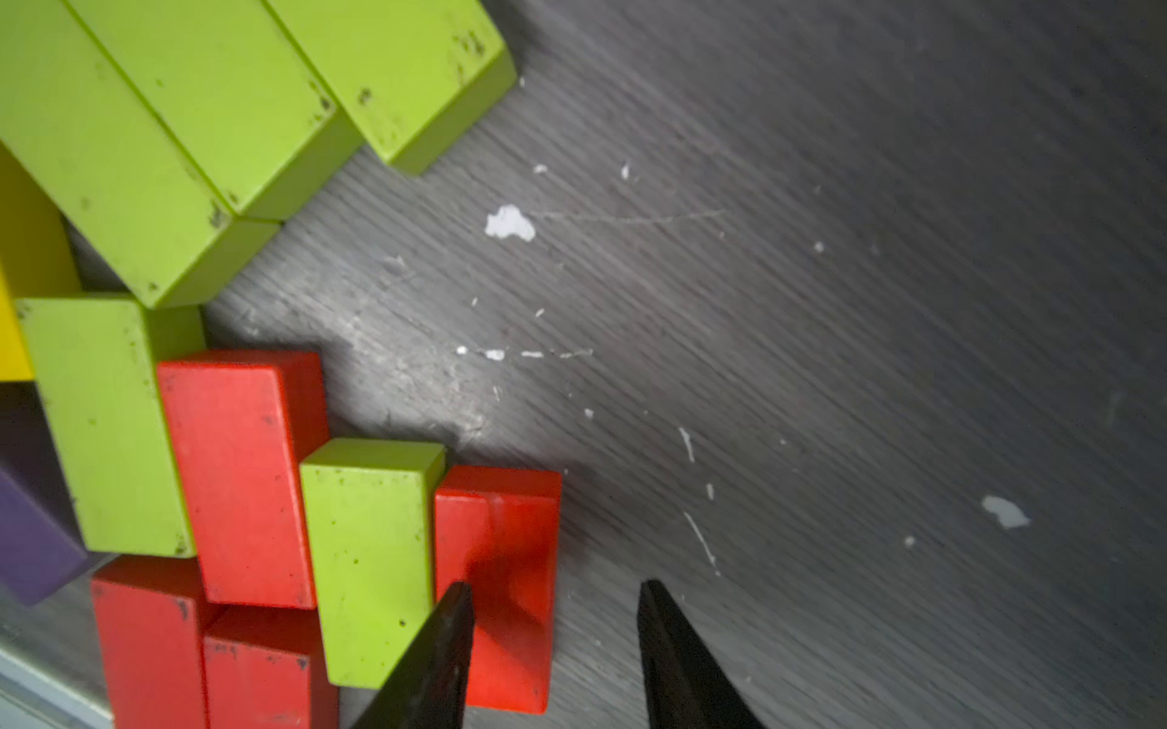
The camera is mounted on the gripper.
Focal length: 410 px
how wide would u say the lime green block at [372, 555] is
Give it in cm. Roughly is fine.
About 3 cm
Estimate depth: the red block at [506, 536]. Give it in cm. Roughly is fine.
About 9 cm
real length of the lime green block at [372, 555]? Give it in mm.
About 62 mm
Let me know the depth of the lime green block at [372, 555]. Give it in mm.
About 96 mm
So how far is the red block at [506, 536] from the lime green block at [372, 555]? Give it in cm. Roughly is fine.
About 3 cm
